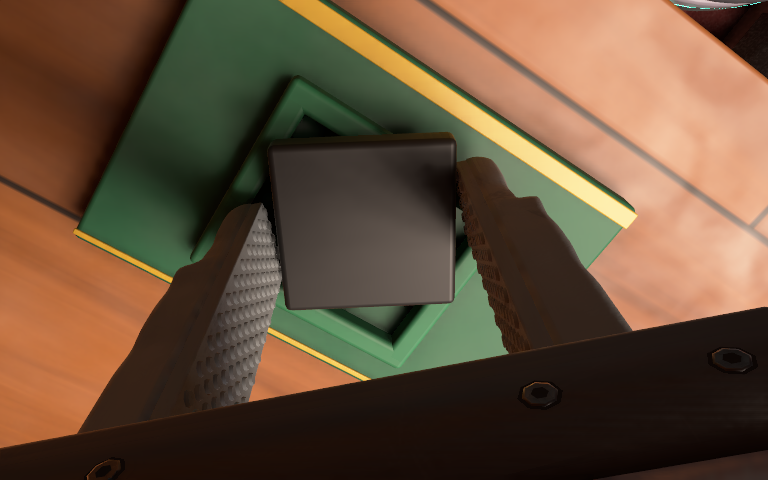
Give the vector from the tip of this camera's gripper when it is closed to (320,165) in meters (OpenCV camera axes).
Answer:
(-0.012, -0.014, -0.017)

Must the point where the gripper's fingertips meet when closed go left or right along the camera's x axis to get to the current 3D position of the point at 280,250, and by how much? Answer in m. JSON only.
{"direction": "left", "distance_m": 0.025}

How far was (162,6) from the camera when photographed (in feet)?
0.593

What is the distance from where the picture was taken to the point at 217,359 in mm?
121

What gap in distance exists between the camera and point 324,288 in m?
0.184

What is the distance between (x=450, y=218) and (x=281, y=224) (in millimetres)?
48

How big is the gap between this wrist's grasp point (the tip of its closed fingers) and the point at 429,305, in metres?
0.038

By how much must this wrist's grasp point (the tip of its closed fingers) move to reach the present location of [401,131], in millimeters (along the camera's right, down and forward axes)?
(11, -26, 0)

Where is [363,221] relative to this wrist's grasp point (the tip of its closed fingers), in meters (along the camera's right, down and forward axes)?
(-0.001, 0.001, -0.010)

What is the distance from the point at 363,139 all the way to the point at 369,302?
5.0 cm

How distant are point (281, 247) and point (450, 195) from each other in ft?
0.167

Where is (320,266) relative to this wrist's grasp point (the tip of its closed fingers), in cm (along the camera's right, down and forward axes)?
(-1.3, 1.4, -0.4)

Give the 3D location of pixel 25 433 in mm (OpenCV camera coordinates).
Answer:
(-142, 77, 245)

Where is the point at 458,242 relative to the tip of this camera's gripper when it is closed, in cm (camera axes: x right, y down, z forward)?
(3.0, 0.7, 1.6)

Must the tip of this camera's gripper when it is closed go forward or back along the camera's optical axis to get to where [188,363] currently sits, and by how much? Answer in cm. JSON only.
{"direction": "back", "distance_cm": 7.6}

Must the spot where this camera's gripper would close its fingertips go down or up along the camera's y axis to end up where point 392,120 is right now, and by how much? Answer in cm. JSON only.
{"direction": "up", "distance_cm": 2.9}

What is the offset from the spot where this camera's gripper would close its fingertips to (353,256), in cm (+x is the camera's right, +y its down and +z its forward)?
(-0.4, 1.1, -0.5)

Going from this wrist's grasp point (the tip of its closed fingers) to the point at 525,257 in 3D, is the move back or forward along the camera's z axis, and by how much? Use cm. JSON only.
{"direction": "back", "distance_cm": 6.9}

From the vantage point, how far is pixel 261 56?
176 millimetres

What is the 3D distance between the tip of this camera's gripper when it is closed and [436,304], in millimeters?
39
